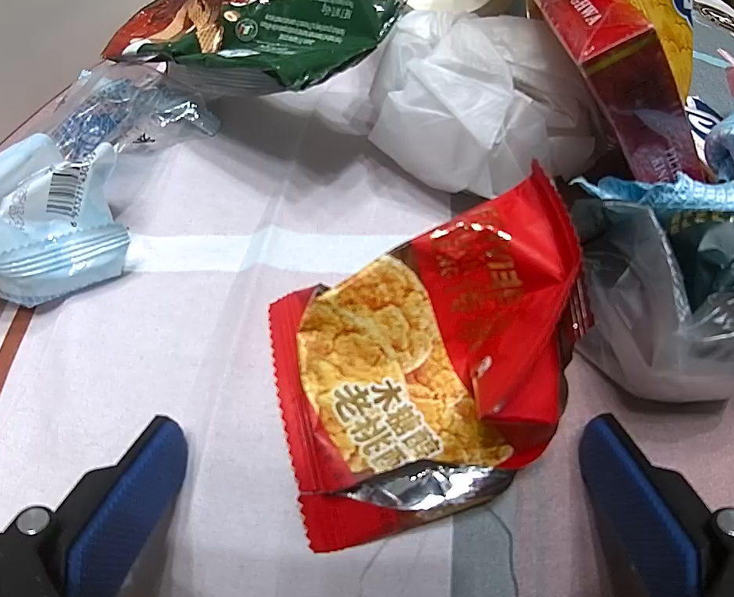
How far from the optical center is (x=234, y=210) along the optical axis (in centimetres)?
16.4

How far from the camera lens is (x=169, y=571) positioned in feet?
0.316

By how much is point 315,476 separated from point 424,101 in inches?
4.30

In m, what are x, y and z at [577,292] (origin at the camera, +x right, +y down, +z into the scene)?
(0.047, -0.001, 0.099)

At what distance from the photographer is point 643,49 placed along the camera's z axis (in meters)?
0.091

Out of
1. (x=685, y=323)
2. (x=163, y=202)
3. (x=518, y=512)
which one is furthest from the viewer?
(x=163, y=202)

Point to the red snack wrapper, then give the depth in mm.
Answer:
(432,363), 114 mm

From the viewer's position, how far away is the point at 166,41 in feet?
0.551

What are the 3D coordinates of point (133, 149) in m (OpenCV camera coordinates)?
(-0.101, -0.063, 0.181)

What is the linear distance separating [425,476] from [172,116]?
173 millimetres

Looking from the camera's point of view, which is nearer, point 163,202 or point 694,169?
point 694,169

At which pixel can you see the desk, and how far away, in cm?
(214, 324), 13.7 cm

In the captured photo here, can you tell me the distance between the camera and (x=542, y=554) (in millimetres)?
97

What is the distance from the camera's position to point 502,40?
13.0cm

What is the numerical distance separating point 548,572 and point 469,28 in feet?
0.516

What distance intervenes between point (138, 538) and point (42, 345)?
0.284 feet

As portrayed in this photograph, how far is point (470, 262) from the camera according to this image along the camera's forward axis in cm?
11.0

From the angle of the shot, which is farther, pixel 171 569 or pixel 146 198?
pixel 146 198

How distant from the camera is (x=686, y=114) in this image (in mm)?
103
